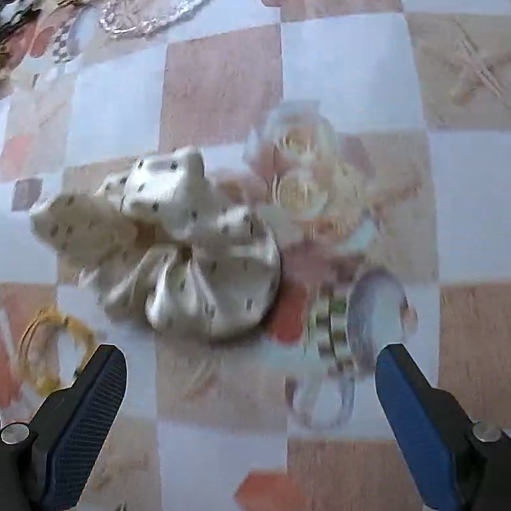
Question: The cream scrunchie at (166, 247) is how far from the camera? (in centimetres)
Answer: 16.6 centimetres

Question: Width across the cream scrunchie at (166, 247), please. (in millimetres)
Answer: 86 millimetres

